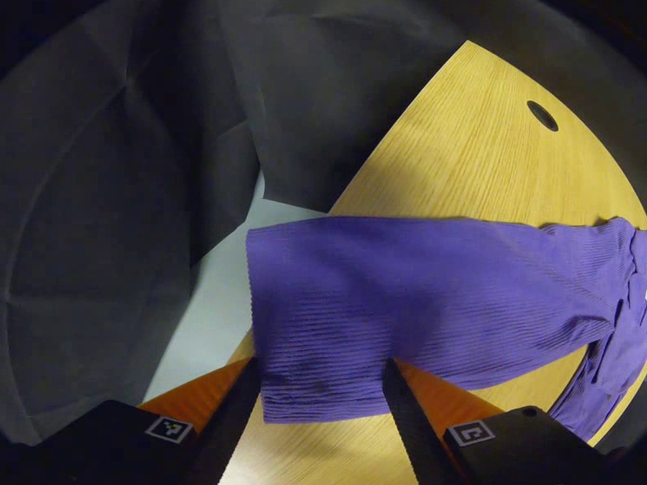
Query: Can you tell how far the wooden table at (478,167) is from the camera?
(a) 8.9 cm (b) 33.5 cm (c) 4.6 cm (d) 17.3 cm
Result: d
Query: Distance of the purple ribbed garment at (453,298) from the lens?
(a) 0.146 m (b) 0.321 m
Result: a
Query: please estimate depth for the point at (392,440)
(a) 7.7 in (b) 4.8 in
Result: b
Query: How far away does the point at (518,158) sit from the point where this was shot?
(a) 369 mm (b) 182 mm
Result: b
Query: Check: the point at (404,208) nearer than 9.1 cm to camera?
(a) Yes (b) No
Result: b
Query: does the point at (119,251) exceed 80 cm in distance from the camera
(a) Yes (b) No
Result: b
